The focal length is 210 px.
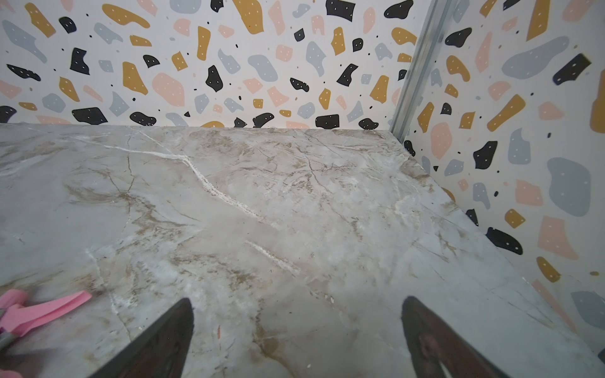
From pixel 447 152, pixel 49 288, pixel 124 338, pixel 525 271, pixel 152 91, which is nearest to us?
pixel 124 338

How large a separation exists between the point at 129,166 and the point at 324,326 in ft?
1.123

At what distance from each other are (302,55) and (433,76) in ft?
0.847

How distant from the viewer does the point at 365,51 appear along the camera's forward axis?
0.414m

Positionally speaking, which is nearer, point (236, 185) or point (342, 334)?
point (342, 334)

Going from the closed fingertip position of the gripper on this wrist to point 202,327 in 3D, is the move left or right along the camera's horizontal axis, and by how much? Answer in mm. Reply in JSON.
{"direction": "left", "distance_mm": 78}

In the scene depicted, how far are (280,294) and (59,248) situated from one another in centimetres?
22.9

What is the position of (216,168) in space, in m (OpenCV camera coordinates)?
(-0.128, -0.029, 0.334)

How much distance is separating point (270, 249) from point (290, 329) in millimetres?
76

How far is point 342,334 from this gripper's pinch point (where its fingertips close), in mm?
106

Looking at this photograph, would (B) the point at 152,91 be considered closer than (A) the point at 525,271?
No

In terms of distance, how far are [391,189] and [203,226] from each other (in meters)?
0.265

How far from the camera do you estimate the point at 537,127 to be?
257mm

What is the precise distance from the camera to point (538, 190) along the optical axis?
254mm

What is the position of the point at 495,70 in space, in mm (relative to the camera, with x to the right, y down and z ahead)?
(283, -157, 303)

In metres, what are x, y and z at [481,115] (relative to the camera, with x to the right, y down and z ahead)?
(0.280, -0.103, 0.323)

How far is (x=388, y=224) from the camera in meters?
0.269

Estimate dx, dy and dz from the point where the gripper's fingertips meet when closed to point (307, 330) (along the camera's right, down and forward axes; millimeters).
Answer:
(7, 59, 80)

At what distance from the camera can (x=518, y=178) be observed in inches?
10.80

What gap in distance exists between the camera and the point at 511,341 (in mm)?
177

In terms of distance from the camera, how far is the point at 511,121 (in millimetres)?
283

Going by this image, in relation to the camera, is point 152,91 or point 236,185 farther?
point 152,91

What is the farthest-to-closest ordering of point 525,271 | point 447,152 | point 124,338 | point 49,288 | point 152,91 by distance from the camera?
point 152,91, point 447,152, point 525,271, point 49,288, point 124,338

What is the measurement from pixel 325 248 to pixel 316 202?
70 millimetres

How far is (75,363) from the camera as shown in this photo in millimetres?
149

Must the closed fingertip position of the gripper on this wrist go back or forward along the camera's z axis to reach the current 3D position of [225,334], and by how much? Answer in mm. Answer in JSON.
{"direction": "forward", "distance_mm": 74}

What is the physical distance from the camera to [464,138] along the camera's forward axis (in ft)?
1.152
